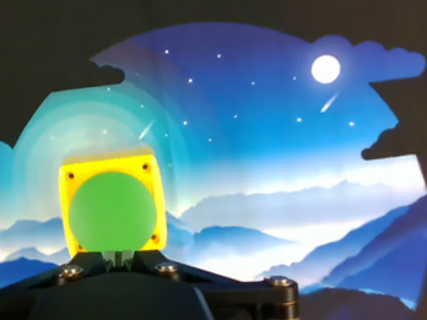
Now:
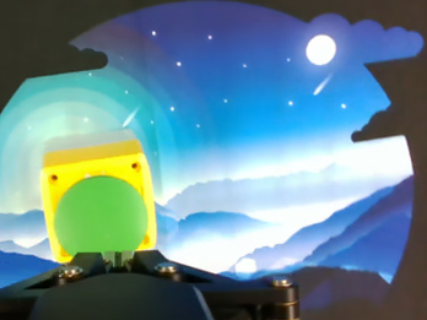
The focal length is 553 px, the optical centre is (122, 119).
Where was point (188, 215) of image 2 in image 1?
[203, 228]
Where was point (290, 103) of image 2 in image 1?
[298, 119]
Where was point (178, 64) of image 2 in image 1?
[190, 81]
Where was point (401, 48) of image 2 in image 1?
[404, 68]
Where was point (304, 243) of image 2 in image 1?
[321, 262]
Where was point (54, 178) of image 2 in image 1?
[71, 176]
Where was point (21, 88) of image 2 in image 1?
[46, 101]
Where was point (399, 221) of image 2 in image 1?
[416, 243]
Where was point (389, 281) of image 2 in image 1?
[411, 307]
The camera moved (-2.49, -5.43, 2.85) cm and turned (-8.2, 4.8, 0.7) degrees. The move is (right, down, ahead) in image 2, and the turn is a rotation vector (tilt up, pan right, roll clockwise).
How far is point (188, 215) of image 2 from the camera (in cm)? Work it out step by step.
Match in image 1: (203, 228)
Lens distortion: small
With the camera's turn undone = (203, 228) rotated by (8.2, -4.8, -0.7) degrees = (156, 146)
Parallax in y = 146 − 215 = -69 px
Pixels from centre = 146 − 119 = 27 px
Depth = (focal length × move down − pixels from centre × move ahead) ÷ parallax = (553 × (-5.43) − 27 × 2.85) ÷ (-69) = (-3002.79 − 76.95) ÷ (-69) = -3079.74 ÷ (-69) = 44.6 cm
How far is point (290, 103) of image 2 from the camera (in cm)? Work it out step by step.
Match in image 1: (298, 119)
Lens distortion: small
With the camera's turn undone = (298, 119) rotated by (8.2, -4.8, -0.7) degrees = (249, 38)
Parallax in y = 38 − 103 = -65 px
Pixels from centre = 38 − 119 = -81 px
Depth = (focal length × move down − pixels from centre × move ahead) ÷ parallax = (553 × (-5.43) − (-81) × 2.85) ÷ (-65) = (-3002.79 − (-230.85)) ÷ (-65) = -2771.94 ÷ (-65) = 42.6 cm
